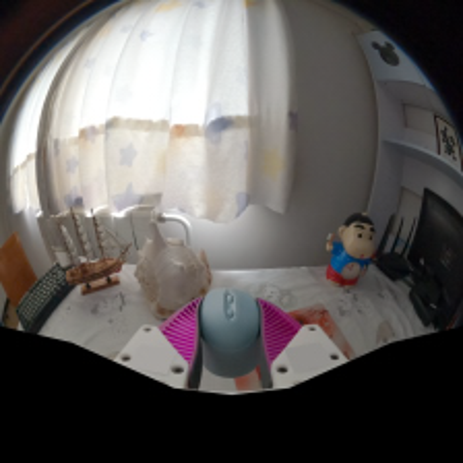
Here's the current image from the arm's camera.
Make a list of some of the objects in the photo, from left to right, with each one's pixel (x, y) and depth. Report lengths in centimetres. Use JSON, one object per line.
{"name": "wooden model ship", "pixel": [94, 273], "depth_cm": 33.9}
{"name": "cartoon boy figurine", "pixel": [352, 255], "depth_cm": 40.5}

